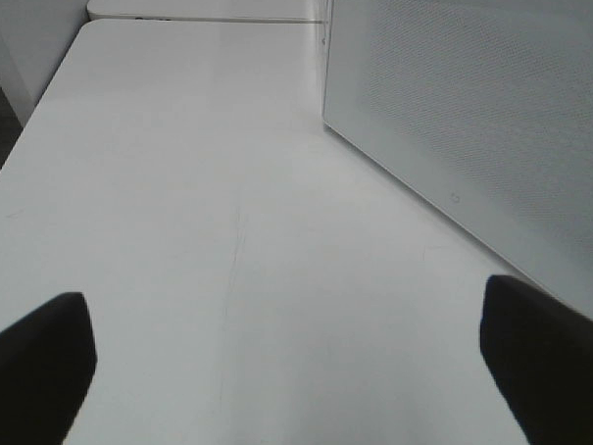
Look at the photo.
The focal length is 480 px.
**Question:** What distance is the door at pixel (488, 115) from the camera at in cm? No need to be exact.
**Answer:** Around 33 cm.

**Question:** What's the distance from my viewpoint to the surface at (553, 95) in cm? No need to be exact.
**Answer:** That's 28 cm.

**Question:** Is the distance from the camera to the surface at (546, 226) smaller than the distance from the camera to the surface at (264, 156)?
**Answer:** Yes

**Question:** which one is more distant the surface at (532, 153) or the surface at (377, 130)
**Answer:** The surface at (377, 130) is deeper.

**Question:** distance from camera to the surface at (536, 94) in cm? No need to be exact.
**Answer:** 29 cm from the camera.

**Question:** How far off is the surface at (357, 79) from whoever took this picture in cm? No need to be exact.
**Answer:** It's about 44 cm away.

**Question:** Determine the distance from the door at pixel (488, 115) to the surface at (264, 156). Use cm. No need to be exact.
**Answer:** About 25 cm, straight-line.

